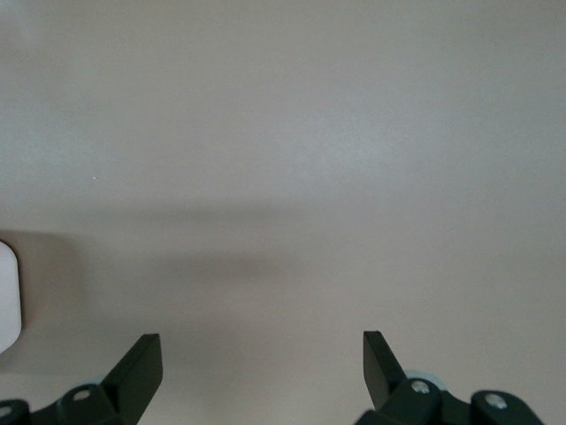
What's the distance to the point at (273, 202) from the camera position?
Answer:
559 millimetres
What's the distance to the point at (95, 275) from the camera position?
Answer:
581 millimetres
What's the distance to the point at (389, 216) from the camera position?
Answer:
556 millimetres
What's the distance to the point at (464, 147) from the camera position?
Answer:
540 millimetres
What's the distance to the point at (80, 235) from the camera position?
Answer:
574 millimetres
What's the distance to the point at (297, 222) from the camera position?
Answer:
562 millimetres
